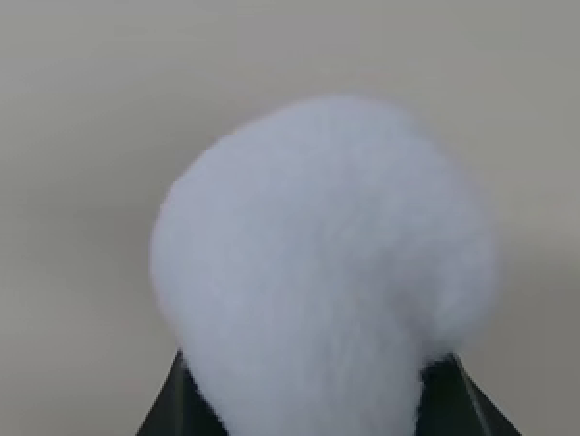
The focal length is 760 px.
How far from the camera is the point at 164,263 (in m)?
0.07

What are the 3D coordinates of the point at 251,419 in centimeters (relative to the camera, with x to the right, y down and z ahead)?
(-0.3, 1.7, 6.2)

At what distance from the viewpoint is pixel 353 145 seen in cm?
7.1

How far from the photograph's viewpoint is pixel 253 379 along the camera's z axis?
62mm

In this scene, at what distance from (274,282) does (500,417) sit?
2.5cm

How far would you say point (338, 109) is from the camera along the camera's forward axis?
2.96 inches

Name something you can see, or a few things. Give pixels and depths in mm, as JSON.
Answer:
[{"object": "white ball charm", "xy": [332, 274], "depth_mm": 64}]

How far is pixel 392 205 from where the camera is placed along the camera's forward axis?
0.07 m

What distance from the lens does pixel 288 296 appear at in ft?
0.21

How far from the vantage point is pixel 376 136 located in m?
0.07

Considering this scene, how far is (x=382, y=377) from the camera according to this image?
6.4 cm

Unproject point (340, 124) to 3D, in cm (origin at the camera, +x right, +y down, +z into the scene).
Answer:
(0.5, -0.9, 7.3)
